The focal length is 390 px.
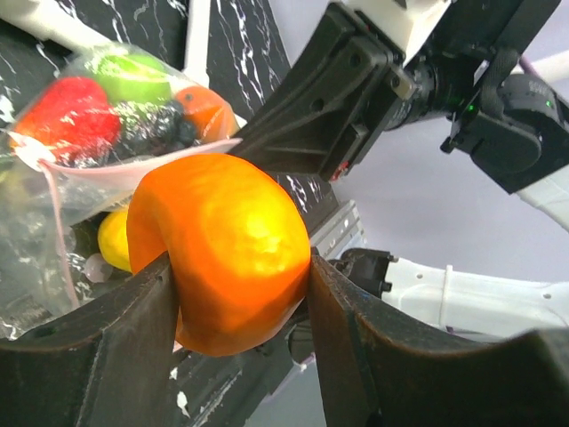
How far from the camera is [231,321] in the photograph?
118 millimetres

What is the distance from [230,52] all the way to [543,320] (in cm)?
49.1

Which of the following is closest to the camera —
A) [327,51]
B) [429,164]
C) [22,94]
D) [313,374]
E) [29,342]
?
[29,342]

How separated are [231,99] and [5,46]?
281mm

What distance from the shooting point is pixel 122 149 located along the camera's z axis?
0.917 feet

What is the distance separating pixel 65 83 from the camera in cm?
26.0

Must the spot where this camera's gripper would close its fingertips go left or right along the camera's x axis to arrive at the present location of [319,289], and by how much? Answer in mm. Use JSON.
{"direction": "right", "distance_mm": 27}

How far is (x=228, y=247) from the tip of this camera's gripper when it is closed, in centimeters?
3.6

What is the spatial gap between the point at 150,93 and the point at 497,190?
568mm

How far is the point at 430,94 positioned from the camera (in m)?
0.277

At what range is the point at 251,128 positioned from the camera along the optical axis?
248 mm

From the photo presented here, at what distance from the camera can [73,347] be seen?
5.8 cm

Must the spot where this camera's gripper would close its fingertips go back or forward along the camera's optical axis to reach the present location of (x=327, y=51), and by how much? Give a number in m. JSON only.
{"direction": "forward", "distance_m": 0.075}

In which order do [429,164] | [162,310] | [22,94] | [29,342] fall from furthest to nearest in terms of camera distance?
[429,164] → [22,94] → [162,310] → [29,342]

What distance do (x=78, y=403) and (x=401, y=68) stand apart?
0.221m

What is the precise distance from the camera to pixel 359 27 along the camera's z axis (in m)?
0.214

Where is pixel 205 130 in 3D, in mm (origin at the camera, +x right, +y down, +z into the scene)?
(-67, -70, 319)

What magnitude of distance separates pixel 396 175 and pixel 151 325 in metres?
0.669

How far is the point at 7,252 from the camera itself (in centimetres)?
26.6

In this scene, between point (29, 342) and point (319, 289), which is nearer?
point (29, 342)

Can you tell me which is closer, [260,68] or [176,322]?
[176,322]

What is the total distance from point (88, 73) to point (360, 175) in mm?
561

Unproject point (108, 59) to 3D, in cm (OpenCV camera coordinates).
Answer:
(-14.0, -12.2, 29.3)

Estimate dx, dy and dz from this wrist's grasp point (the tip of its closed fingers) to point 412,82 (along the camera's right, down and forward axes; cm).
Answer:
(8.6, -9.1, 7.0)

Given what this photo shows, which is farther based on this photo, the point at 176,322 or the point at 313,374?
the point at 313,374

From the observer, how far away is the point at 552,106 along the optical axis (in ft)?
0.944

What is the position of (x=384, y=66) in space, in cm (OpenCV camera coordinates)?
(5.4, -8.0, 21.6)
